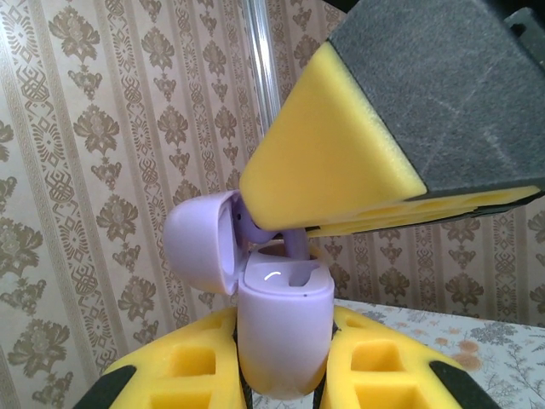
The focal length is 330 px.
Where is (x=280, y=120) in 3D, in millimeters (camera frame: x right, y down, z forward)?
(1, -18, 70)

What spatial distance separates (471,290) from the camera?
662 millimetres

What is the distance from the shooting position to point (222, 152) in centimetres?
70.8

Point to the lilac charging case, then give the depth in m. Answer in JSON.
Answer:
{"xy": [283, 319], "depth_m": 0.061}

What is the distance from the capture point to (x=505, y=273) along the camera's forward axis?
0.621 metres

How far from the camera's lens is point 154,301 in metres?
0.563

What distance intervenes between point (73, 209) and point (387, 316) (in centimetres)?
58.6

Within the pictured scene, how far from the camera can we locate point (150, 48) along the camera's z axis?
57.0cm

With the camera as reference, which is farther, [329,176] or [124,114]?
[124,114]

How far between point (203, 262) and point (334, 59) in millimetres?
47

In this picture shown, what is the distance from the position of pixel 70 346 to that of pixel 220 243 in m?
0.506

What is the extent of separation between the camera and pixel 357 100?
6.1 centimetres

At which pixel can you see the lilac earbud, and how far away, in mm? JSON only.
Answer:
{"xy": [297, 244], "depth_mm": 81}

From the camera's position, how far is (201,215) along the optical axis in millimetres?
67

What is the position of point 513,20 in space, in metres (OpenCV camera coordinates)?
(0.048, -0.037, 0.067)

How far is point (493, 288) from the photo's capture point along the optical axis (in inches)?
25.15

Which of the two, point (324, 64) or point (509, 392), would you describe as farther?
point (509, 392)

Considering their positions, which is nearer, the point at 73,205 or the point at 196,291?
the point at 73,205

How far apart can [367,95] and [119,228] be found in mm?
530
